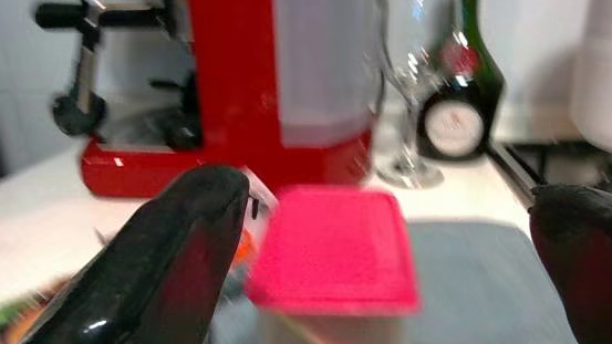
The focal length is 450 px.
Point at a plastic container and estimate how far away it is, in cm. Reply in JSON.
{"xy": [333, 285], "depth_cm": 15.3}
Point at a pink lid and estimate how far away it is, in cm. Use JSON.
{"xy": [335, 256], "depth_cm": 16.9}
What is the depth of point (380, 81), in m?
0.435
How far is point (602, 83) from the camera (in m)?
0.372
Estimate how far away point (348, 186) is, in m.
0.397
